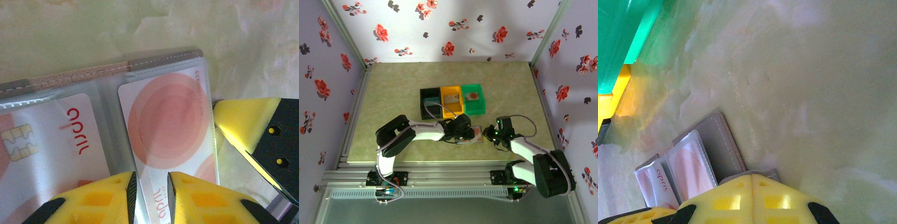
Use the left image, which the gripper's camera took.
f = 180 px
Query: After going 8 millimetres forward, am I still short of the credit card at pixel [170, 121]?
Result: Yep
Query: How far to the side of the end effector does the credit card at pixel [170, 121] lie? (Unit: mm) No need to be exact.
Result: 10 right
